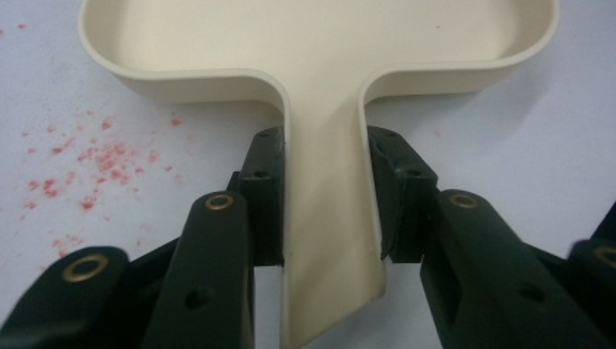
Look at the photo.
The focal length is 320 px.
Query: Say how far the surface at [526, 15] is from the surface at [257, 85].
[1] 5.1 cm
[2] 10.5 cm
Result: [2]
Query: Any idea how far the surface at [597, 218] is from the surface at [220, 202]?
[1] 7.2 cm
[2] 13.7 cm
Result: [2]
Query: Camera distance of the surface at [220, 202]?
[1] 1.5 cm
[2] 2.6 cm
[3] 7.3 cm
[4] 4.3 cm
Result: [3]
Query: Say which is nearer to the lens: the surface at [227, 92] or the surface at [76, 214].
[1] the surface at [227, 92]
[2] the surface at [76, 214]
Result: [1]
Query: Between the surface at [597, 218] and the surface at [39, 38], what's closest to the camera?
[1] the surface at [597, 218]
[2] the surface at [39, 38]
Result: [1]
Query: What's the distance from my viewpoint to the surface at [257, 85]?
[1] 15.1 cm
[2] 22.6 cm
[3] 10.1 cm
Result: [3]
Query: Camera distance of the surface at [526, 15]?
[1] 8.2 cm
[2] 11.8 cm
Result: [2]
